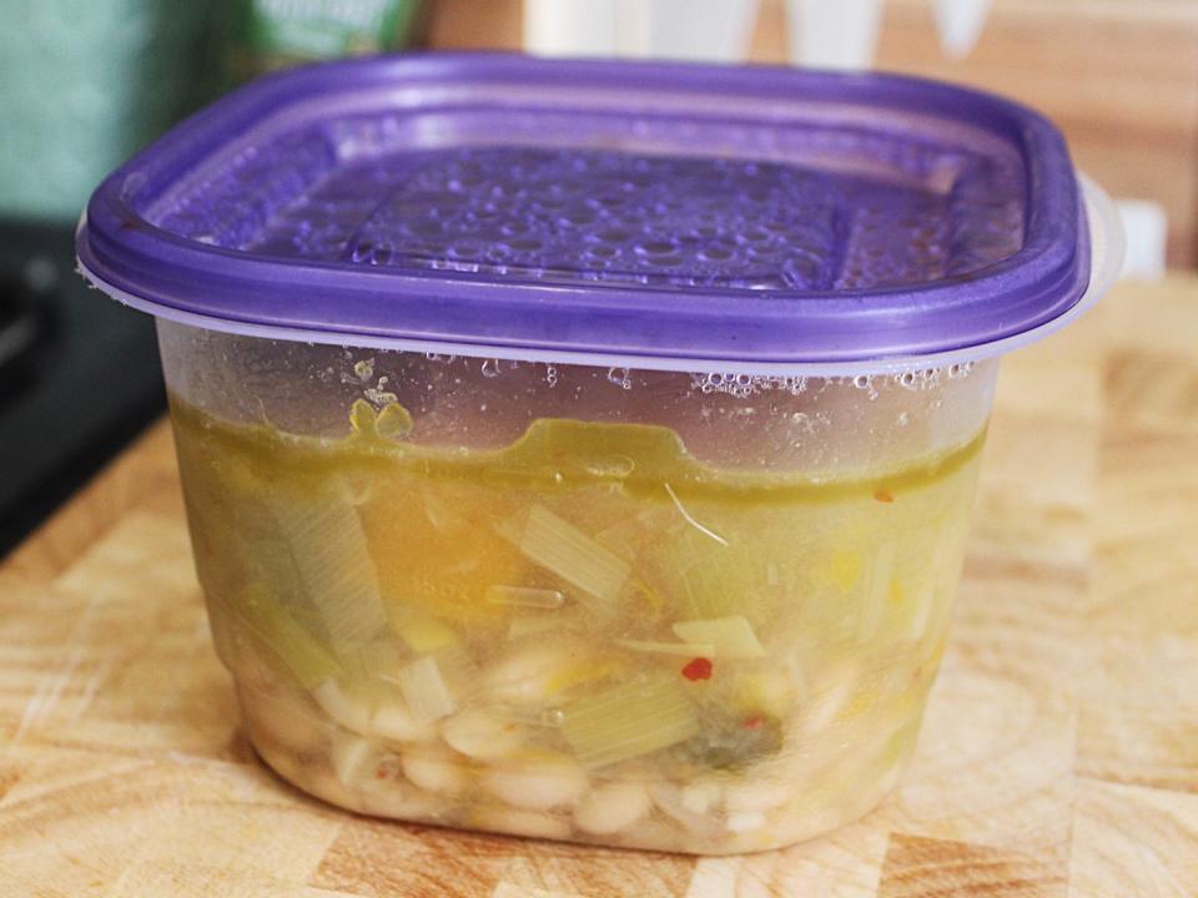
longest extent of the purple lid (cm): 16
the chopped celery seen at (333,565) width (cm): 1
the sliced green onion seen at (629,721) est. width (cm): 1
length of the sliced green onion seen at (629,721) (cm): 2
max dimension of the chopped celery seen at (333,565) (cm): 2
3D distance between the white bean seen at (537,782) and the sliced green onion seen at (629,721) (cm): 2
